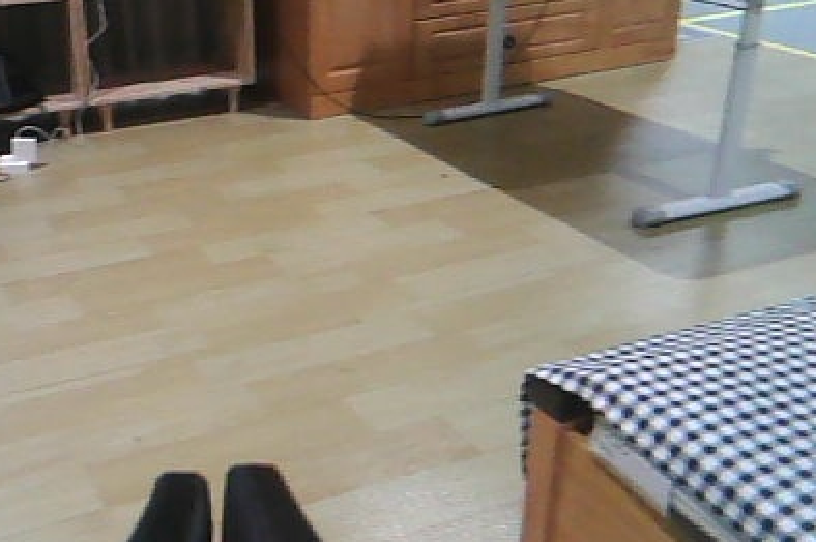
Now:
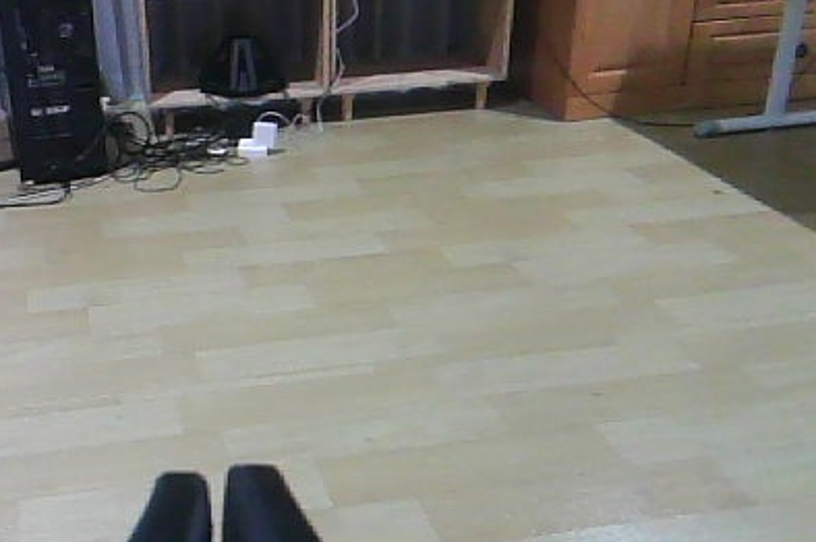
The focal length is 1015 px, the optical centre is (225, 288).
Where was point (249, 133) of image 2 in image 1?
[9, 149]
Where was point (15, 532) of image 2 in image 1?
out of view
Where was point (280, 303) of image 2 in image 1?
[46, 315]
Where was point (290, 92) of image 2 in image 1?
[48, 105]
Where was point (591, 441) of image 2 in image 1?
[340, 414]
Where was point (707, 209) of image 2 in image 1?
[436, 192]
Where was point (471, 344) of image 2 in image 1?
[231, 336]
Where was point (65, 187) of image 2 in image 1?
out of view
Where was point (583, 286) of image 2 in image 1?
[330, 271]
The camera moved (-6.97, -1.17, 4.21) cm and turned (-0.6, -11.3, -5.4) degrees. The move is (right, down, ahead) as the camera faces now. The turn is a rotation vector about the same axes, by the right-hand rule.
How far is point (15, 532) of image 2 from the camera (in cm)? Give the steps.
In image 1: out of view, so can't triangulate
Depth by eye ~ 151.5 cm
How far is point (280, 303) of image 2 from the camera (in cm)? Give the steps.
In image 1: (46, 315)
Lens distortion: small
Corrected for the turn = (46, 315) rotated by (0.6, 11.3, 5.4) degrees = (247, 297)
Parallax in x = 247 - 280 = -33 px
Pixels from centre = 247 - 225 = 22 px
Depth = (focal length * move right - pixels from centre * move ahead) / parallax = (1015 * (-6.97) - 22 * 4.21) / (-33) = (-7074.55 - 92.62) / (-33) = -7167.17 / (-33) = 217.2 cm
